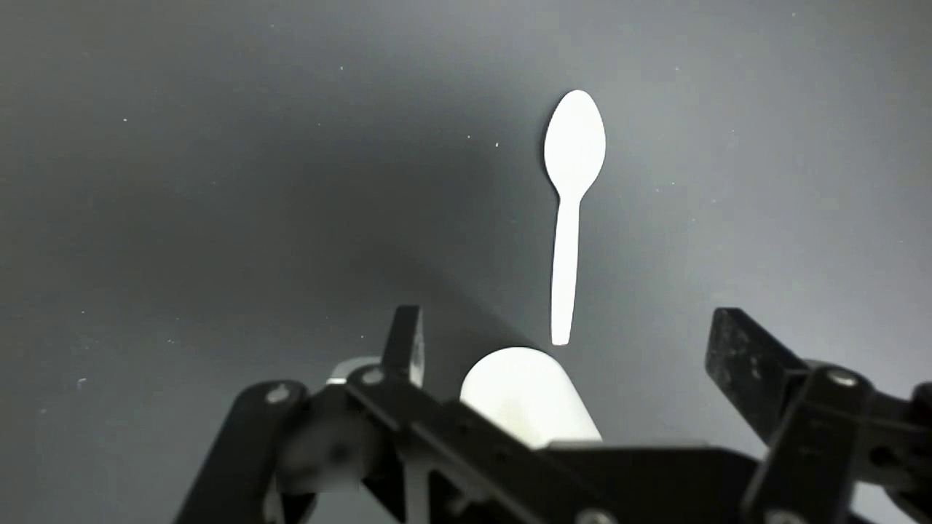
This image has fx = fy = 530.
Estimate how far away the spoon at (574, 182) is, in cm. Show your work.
True size ≈ 12.2 cm
Endpoints: (574, 90), (574, 308)
Apparent size = 308 - 90 = 218 px
Distance from the camera = focal length · true size / apparent size = 530 · 12.2 / 218 = 29.7 cm
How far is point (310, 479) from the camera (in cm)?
11.1
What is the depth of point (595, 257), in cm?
30.5
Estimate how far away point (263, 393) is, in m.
0.105
